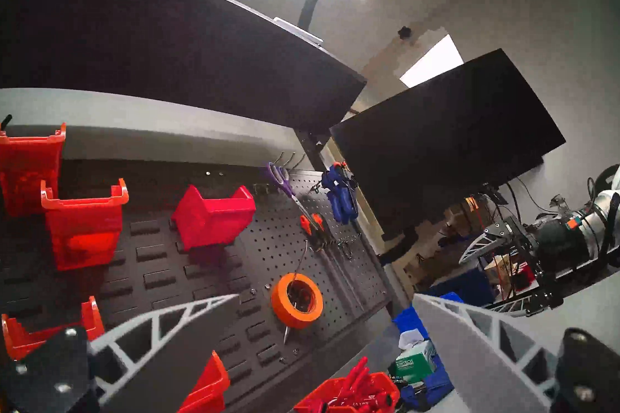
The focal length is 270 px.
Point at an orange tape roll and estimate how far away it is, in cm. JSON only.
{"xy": [297, 319], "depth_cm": 53.7}
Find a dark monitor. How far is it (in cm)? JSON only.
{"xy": [471, 127], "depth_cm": 70.9}
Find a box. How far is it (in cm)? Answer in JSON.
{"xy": [412, 365], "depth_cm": 68.0}
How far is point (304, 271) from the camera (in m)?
0.687
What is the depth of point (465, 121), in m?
0.714
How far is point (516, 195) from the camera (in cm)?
201.9
